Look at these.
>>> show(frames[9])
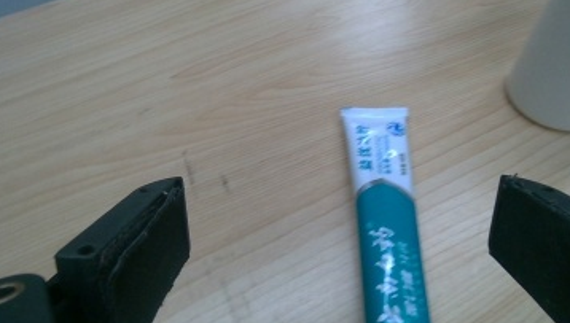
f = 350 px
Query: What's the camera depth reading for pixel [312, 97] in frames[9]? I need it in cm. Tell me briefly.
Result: Its depth is about 26.7 cm.
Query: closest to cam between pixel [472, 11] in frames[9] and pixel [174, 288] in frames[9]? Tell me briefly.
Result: It looks like pixel [174, 288] in frames[9] is nearer.
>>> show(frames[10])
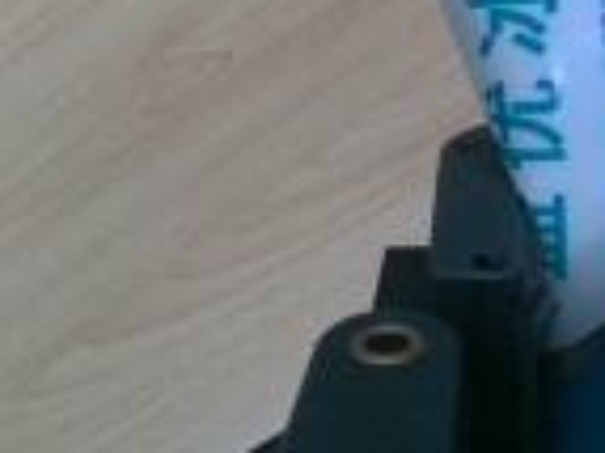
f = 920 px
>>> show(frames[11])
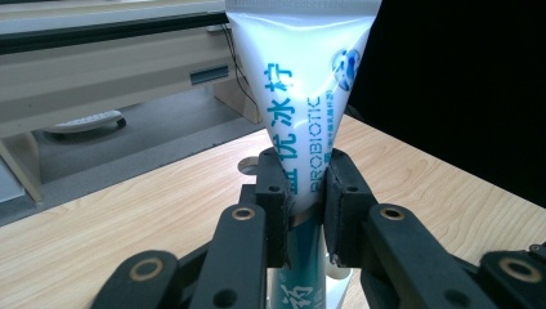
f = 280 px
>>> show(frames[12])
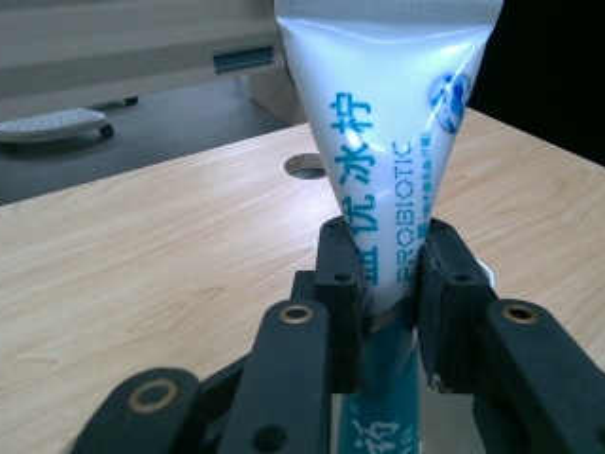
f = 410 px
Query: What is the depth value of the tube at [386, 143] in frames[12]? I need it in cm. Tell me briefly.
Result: Somewhere near 7.8 cm.
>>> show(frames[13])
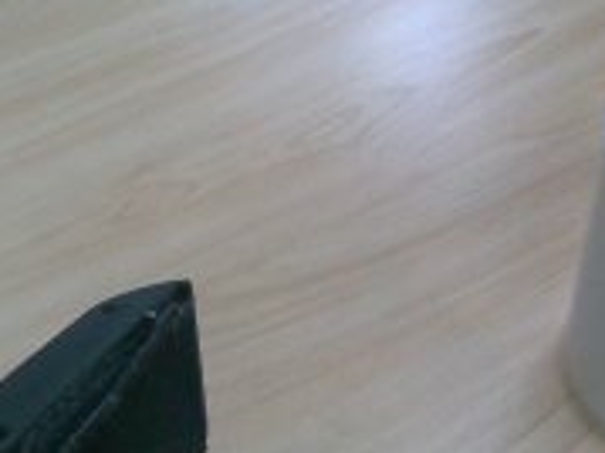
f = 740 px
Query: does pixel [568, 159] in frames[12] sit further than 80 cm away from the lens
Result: no
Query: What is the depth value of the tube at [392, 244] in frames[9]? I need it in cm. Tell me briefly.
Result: That's 17.4 cm.
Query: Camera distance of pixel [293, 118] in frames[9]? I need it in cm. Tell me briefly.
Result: Around 25.8 cm.
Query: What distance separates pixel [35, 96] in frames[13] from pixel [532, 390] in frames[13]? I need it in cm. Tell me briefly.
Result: Around 24.2 cm, point to point.
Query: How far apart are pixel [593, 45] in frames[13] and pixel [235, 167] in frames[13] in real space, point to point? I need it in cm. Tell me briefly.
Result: Around 17.0 cm.
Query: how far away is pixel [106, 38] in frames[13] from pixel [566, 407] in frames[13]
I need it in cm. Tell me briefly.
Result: Estimated: 26.4 cm.
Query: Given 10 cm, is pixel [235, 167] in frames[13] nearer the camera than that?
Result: no
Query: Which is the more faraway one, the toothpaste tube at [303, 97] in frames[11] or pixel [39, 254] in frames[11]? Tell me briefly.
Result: Pixel [39, 254] in frames[11] is the farther one.
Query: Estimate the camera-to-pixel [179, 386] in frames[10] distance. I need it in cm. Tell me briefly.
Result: 27.6 cm or so.
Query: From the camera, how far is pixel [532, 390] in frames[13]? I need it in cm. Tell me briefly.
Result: Around 21.8 cm.
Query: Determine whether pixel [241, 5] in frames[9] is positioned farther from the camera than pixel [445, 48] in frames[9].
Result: yes
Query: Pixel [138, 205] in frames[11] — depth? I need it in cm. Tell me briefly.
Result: Depth: 37.4 cm.
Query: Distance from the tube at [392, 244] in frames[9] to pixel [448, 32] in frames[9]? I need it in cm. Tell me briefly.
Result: About 20.6 cm apart.
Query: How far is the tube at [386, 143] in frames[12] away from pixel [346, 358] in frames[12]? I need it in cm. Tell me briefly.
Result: Straight line: 4.2 cm.
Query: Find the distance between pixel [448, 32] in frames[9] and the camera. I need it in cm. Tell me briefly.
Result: Somewhere near 28.7 cm.
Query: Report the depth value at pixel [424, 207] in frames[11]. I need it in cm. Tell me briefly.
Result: Looks like 35.9 cm.
